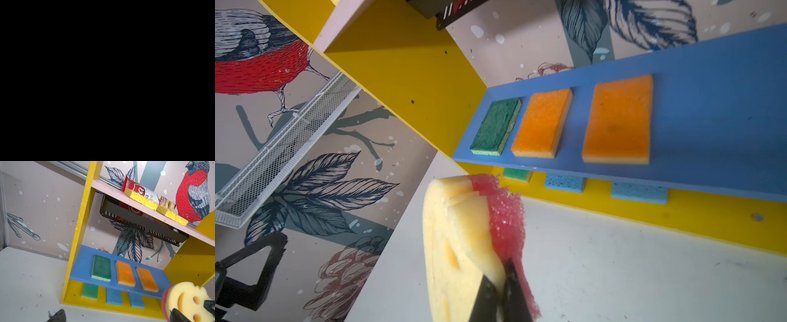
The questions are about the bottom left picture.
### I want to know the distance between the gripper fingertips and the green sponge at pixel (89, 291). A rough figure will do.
~0.40 meters.

